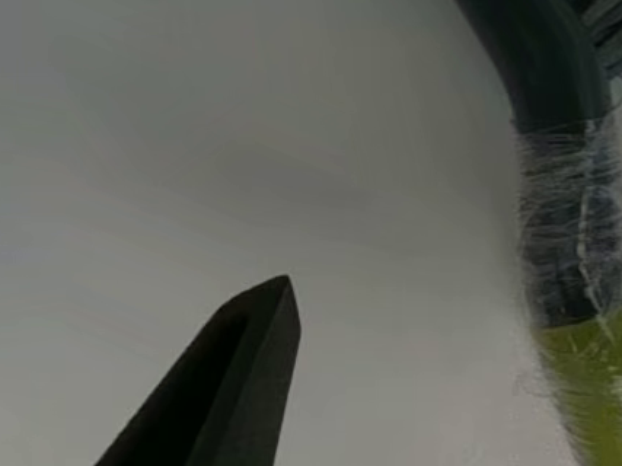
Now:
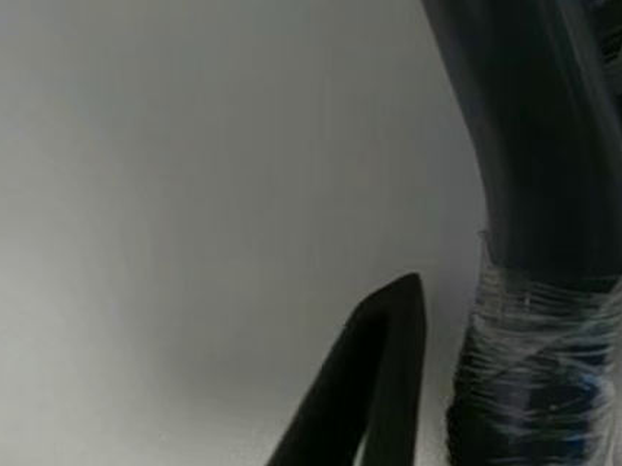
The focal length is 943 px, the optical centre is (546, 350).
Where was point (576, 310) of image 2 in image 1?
[581, 147]
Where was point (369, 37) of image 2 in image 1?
[412, 23]
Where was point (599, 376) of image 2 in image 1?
[610, 191]
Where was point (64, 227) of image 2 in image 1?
[236, 205]
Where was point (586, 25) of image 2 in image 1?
out of view
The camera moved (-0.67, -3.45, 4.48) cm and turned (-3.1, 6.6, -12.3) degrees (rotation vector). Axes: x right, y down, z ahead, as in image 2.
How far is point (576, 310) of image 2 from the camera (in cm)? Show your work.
Match in image 1: (581, 147)
Lens distortion: small
With the camera's turn undone = (581, 147) rotated by (3.1, -6.6, 12.3) degrees = (521, 94)
Parallax in y = 94 - 310 = -216 px
Pixels from centre = 94 - 350 = -256 px
Depth = (focal length × move down - pixels from centre × move ahead) / parallax = (943 × (-3.45) - (-256) × 4.48) / (-216) = (-3253.35 - (-1146.88)) / (-216) = -2106.47 / (-216) = 9.8 cm
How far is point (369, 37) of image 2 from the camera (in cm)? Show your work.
Match in image 1: (412, 23)
Lens distortion: small
With the camera's turn undone = (412, 23) rotated by (3.1, -6.6, 12.3) degrees = (378, -76)
Parallax in y = -76 - 37 = -113 px
Pixels from centre = -76 - 350 = -426 px
Depth = (focal length × move down - pixels from centre × move ahead) / parallax = (943 × (-3.45) - (-426) × 4.48) / (-113) = (-3253.35 - (-1908.48)) / (-113) = -1344.87 / (-113) = 11.9 cm
